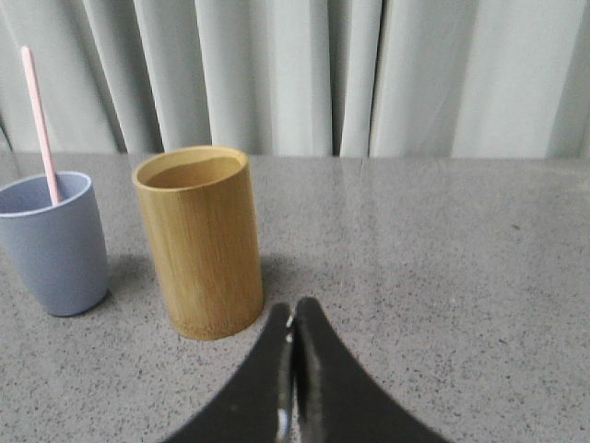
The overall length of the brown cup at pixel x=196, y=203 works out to 148 mm.
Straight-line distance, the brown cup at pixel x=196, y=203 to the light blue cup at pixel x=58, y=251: 133 mm.
